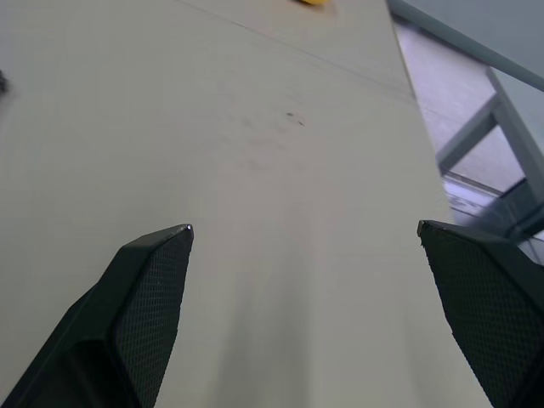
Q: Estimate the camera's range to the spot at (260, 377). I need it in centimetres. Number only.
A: 14.4
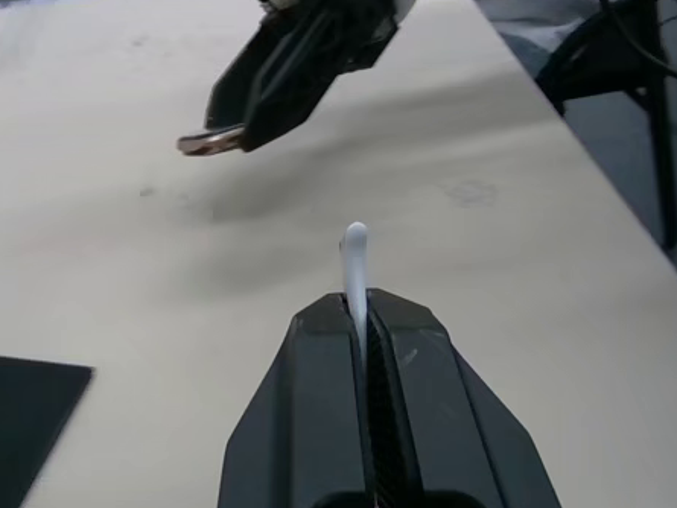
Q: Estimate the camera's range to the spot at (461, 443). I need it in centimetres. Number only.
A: 6.5
